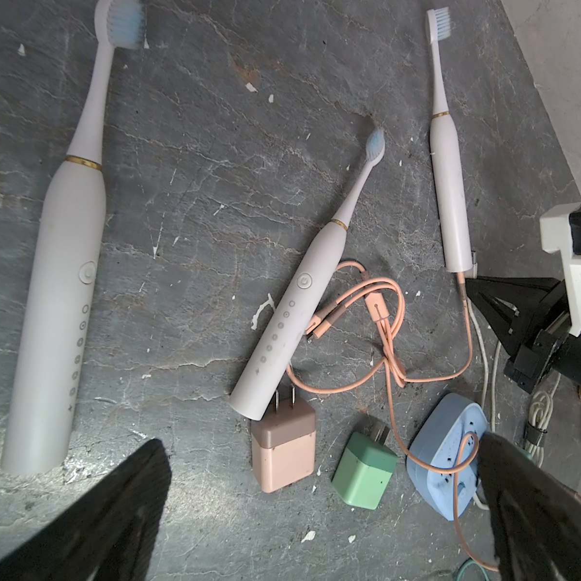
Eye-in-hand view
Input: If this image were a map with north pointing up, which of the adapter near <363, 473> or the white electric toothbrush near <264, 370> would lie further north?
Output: the white electric toothbrush
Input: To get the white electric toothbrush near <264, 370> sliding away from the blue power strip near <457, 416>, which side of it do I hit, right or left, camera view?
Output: right
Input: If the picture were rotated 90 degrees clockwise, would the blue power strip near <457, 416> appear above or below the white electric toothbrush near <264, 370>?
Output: below
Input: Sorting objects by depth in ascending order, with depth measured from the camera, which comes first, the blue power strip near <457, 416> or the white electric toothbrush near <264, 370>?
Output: the white electric toothbrush
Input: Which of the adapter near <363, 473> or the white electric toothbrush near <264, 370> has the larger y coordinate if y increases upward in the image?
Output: the white electric toothbrush
